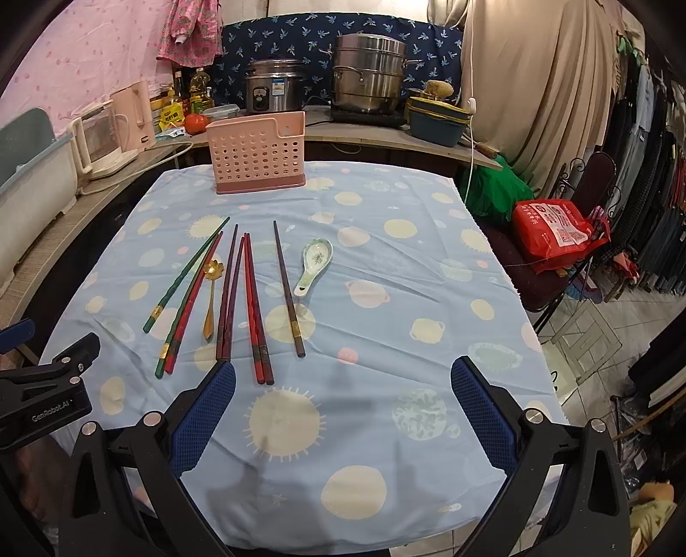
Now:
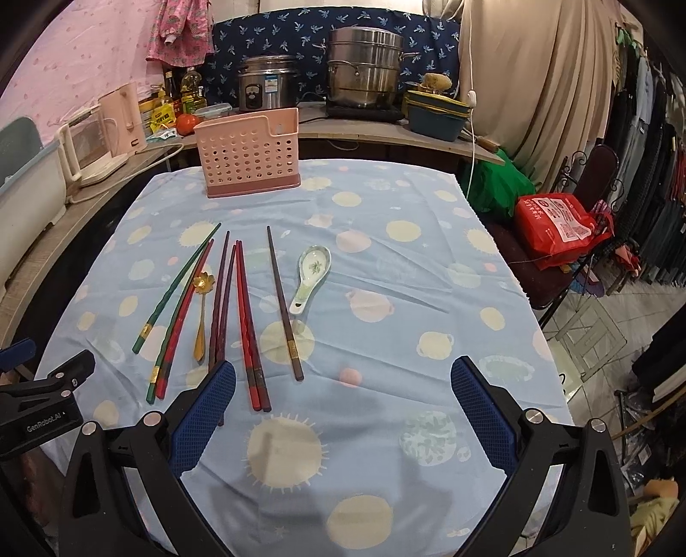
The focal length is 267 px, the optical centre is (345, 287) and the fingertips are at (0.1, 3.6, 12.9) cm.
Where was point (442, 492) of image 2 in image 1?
[433, 467]
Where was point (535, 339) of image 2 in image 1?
[524, 330]
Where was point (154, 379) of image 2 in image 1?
[164, 355]
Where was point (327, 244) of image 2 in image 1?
[329, 238]
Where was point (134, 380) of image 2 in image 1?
[143, 357]
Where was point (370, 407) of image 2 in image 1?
[366, 383]
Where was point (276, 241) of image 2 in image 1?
[282, 234]
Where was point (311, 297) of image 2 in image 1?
[313, 284]
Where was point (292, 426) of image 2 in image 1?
[293, 398]
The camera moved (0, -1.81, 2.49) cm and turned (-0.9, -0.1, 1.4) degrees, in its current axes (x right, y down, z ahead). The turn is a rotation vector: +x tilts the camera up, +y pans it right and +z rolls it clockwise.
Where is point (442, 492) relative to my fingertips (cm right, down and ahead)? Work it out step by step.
Same point in image 1: (433, 467)
Lens distortion: too large to triangulate
Depth by eye ~ 15.6 cm
Right of the camera ~ 7.8 cm
Down from the camera ~ 16.4 cm
Offset = (right, down, depth) - fingertips = (7.8, 16.4, 15.6) - (0.1, 3.6, 12.9) = (7.7, 12.8, 2.7) cm
Would the fingertips close on that exact spot? no
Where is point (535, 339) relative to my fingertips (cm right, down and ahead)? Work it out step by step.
Same point in image 1: (524, 330)
Lens distortion: too large to triangulate
Depth by eye ~ 26.1 cm
Right of the camera ~ 23.4 cm
Down from the camera ~ 6.3 cm
Offset = (right, down, depth) - fingertips = (23.4, 6.3, 26.1) - (0.1, 3.6, 12.9) = (23.3, 2.7, 13.2) cm
Would the fingertips close on that exact spot? no
